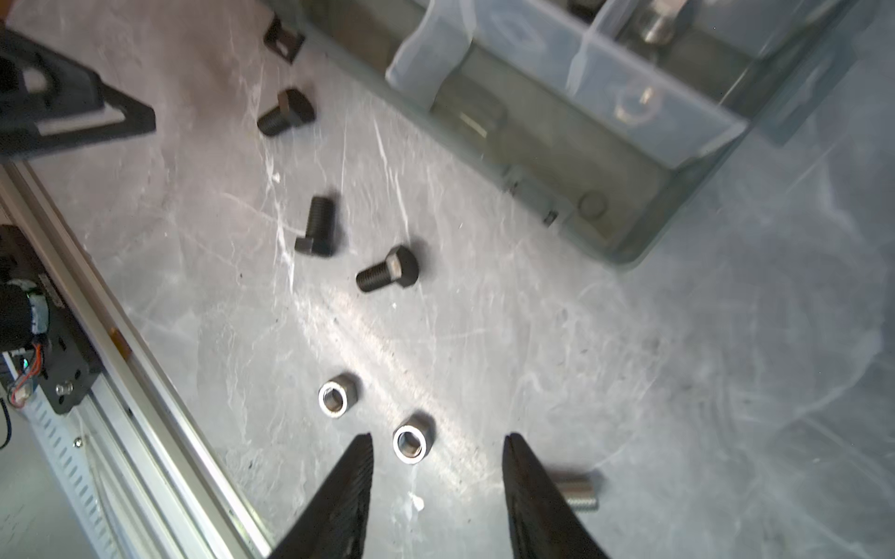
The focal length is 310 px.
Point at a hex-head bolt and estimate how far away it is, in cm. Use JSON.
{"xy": [399, 269], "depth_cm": 19.6}
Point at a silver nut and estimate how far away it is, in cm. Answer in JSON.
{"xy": [337, 397], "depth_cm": 22.9}
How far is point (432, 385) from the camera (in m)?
0.215
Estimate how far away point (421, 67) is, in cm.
17.8
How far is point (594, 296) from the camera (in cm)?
18.8
